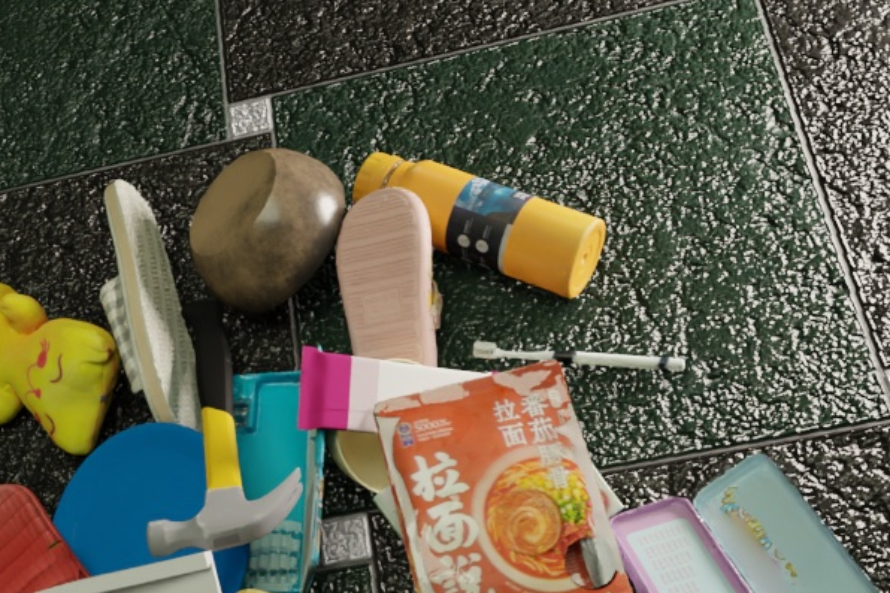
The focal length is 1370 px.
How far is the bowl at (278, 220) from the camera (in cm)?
129.5
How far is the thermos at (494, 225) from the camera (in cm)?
128.8
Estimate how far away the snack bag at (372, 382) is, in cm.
116.3
